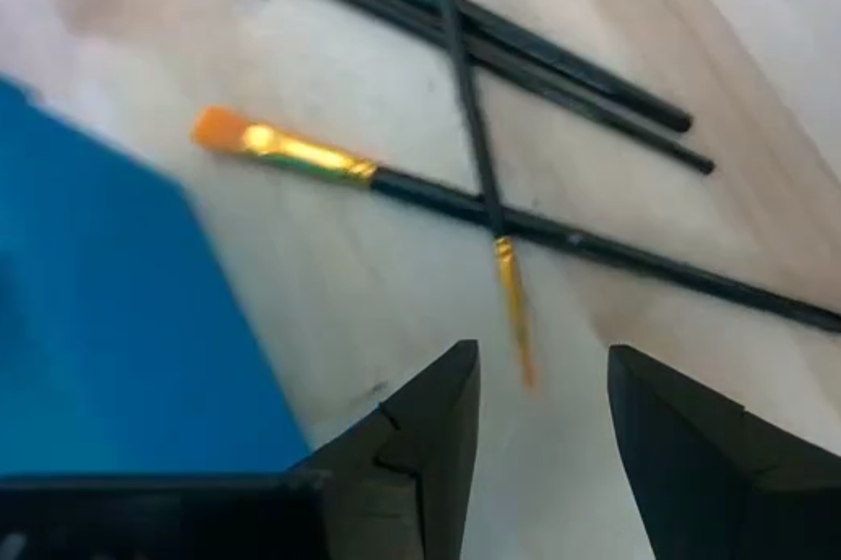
Query: If only the right half of the picture were blacked out, would the gold ferrule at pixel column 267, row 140 be mostly blacked out too?
Result: No.
Query: Which side of the gold ferrule would you tap to send it away from the middle of the picture, left or right?
Result: Right.
